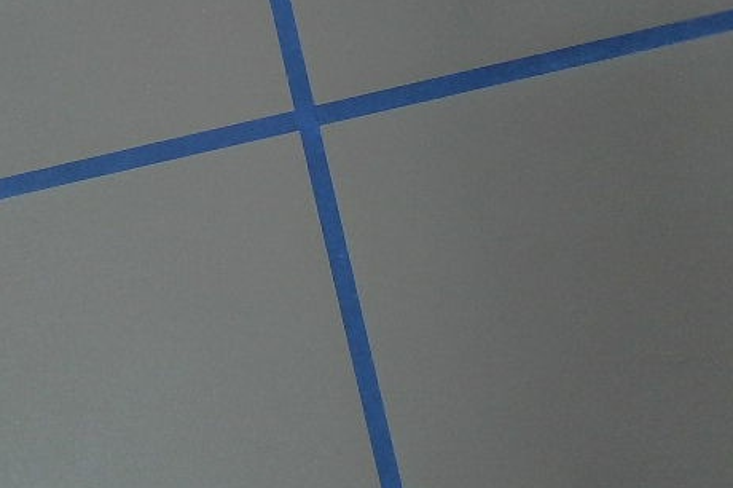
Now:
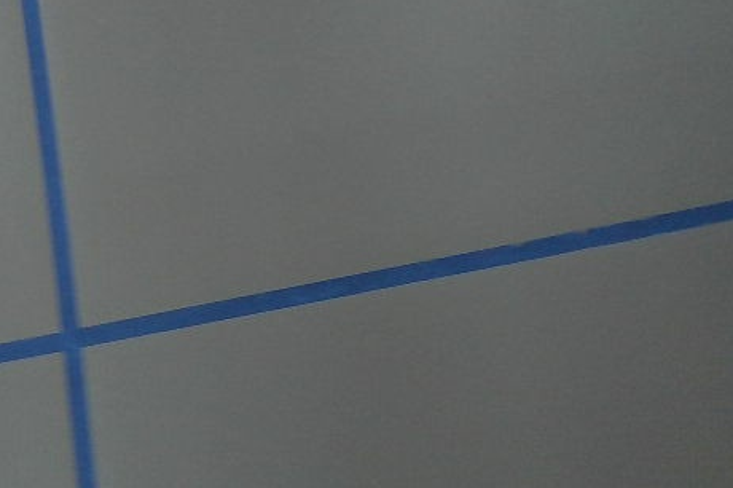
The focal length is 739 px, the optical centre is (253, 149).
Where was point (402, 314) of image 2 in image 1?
[667, 77]
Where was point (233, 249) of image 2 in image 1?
[481, 15]
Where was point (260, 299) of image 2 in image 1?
[512, 66]
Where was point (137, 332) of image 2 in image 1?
[379, 107]
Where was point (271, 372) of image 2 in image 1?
[526, 142]
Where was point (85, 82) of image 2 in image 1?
out of view
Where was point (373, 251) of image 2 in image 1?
[636, 10]
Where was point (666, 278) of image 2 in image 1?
out of view
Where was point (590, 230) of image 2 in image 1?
out of view
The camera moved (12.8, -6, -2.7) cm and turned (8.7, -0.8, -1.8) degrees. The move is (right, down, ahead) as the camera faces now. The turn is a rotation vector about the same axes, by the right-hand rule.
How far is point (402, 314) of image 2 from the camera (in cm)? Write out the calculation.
Match in image 1: (667, 77)
Lens distortion: small
Without the rotation = (667, 77) rotated by (-8.7, 0.8, 1.8) degrees = (680, 203)
Disparity in x = 680 - 402 = 278 px
Pixels from centre = 680 - 253 = 427 px
Depth = (focal length * move right - pixels from centre * move ahead) / disparity = (739 * 12.8 - 427 * (-2.7)) / 278 = (9459.2 - (-1152.9)) / 278 = 10612.1 / 278 = 38.2 cm
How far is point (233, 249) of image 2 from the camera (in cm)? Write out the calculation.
Match in image 1: (481, 15)
Lens distortion: small
Without the rotation = (481, 15) rotated by (-8.7, 0.8, 1.8) degrees = (491, 136)
Disparity in x = 491 - 233 = 258 px
Pixels from centre = 491 - 253 = 238 px
Depth = (focal length * move right - pixels from centre * move ahead) / disparity = (739 * 12.8 - 238 * (-2.7)) / 258 = (9459.2 - (-642.6)) / 258 = 10101.8 / 258 = 39.2 cm
